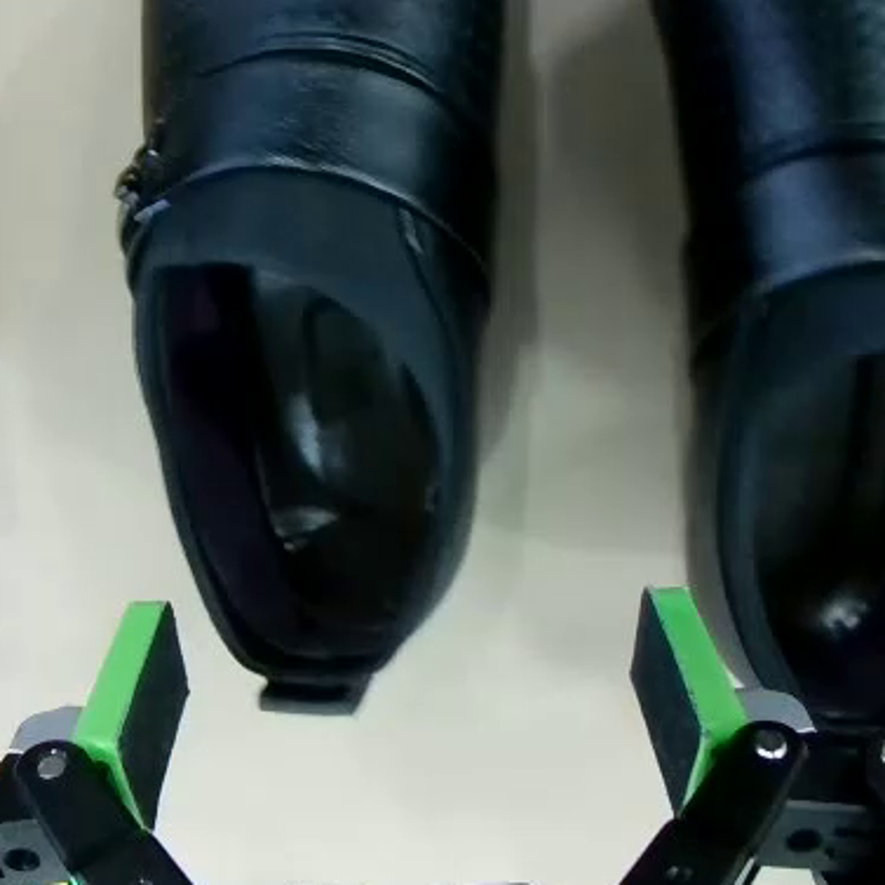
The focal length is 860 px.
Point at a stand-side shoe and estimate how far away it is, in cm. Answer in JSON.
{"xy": [315, 261], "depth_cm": 13.6}
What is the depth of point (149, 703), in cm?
11.6
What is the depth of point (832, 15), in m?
0.140
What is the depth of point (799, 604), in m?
0.182
